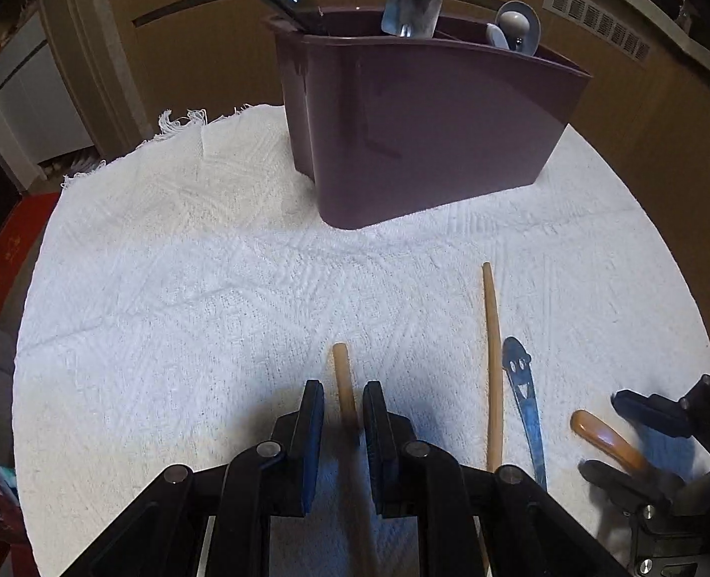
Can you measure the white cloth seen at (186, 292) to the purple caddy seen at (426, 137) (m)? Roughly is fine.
Close to 0.14 m.

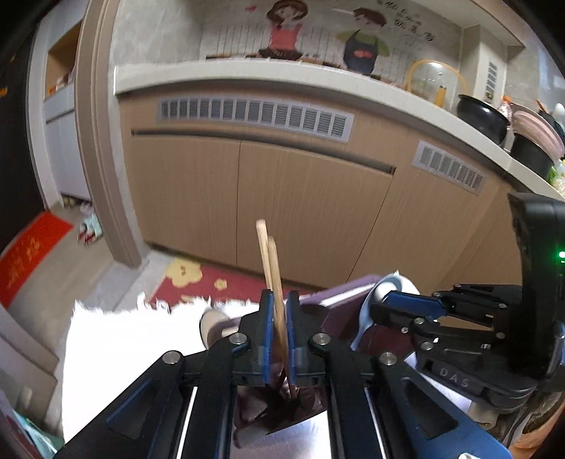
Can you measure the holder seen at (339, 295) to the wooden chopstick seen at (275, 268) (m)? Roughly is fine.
Close to 0.09 m.

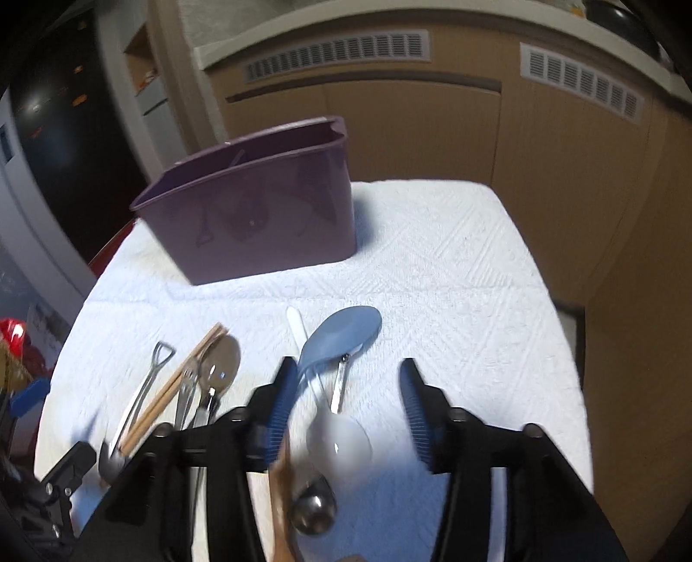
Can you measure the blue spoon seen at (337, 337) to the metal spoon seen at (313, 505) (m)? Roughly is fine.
Close to 0.10 m.

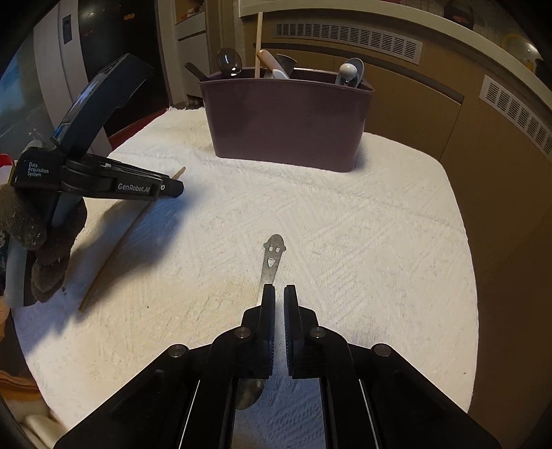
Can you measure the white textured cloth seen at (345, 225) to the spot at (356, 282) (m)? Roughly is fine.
Close to 0.06 m.

